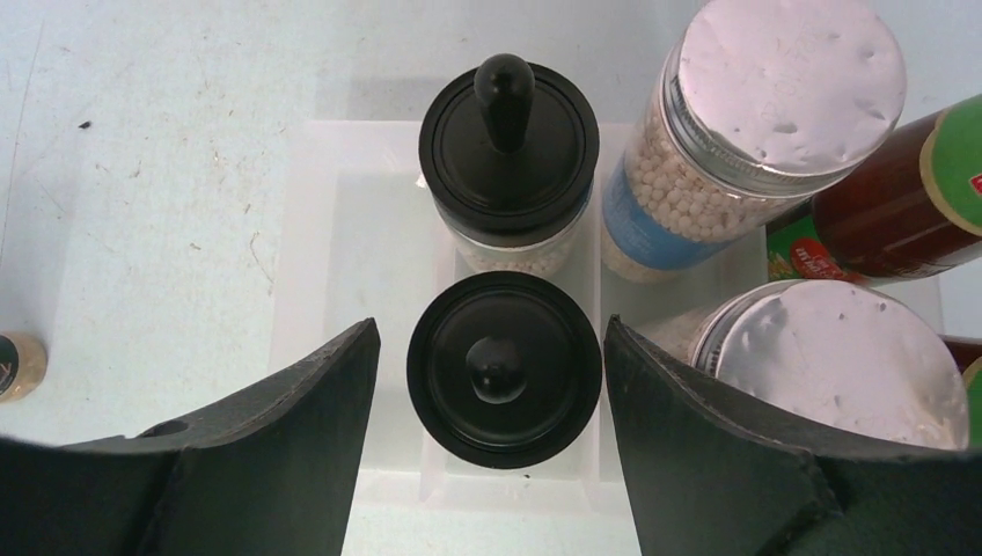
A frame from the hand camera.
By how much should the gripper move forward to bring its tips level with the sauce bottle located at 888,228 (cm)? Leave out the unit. 3.2
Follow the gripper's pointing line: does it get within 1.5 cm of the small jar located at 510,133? no
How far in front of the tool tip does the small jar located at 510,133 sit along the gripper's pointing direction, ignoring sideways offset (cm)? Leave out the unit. 5.0
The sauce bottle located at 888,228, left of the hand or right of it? right
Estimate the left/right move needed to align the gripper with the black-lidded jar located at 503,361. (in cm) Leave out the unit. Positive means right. +0.4
